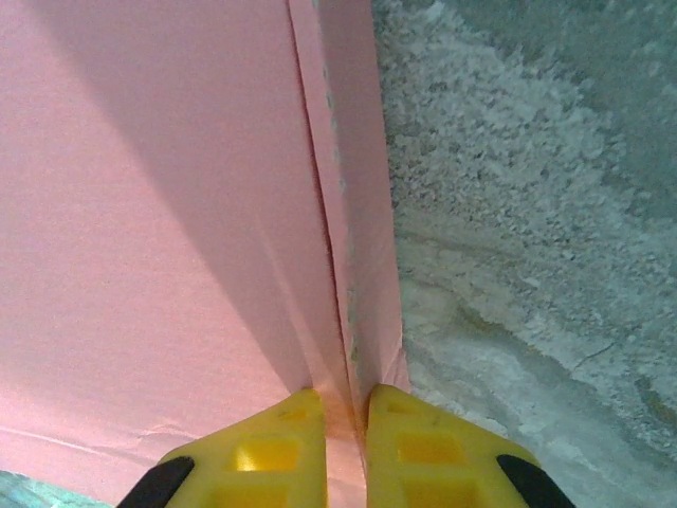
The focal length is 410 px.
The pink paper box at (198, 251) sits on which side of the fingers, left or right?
left
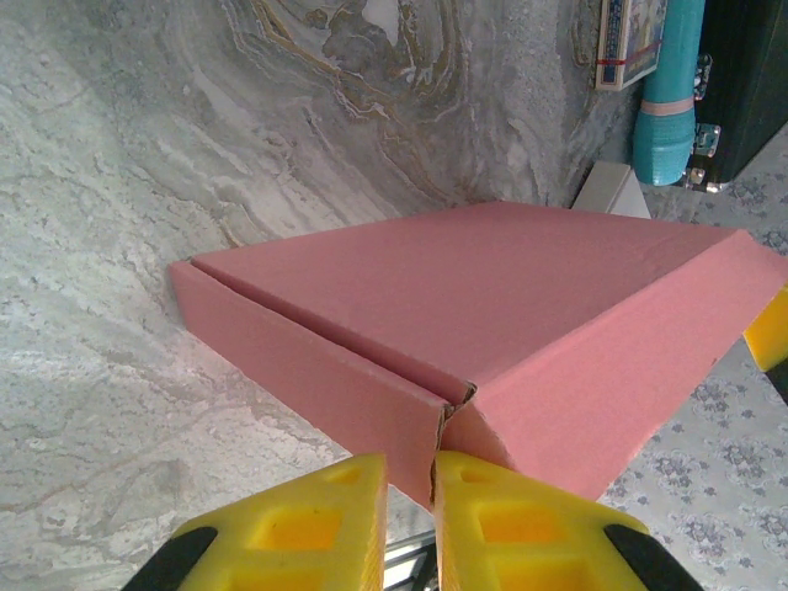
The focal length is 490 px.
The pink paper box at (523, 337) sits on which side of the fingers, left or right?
right
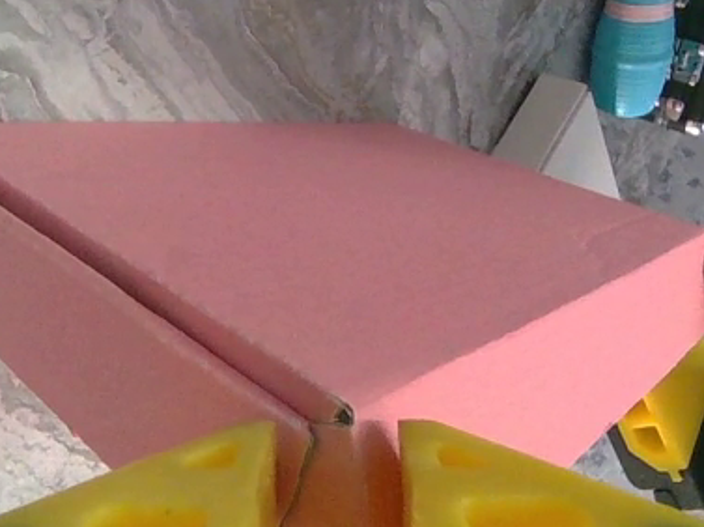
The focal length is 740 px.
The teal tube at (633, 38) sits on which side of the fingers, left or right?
right
